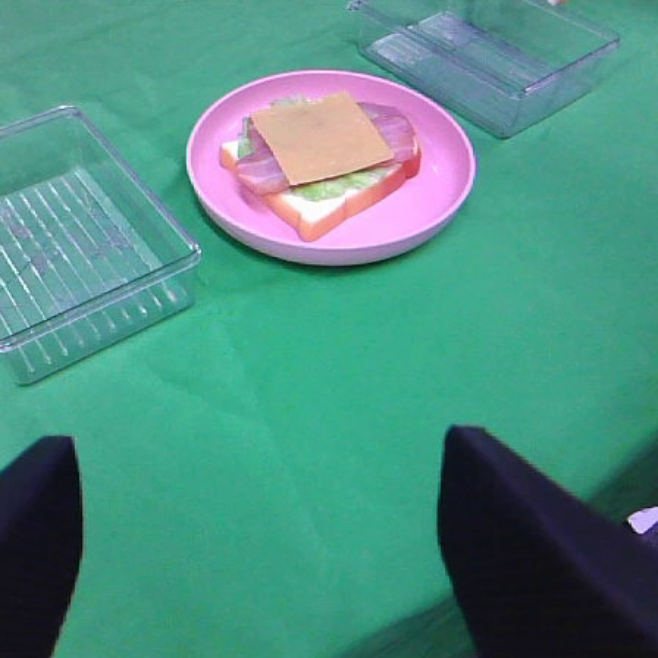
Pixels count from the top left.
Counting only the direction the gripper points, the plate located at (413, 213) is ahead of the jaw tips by 409 mm.
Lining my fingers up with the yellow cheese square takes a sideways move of 56 mm right.
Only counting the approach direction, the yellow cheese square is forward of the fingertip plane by 442 mm.
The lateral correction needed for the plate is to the right.
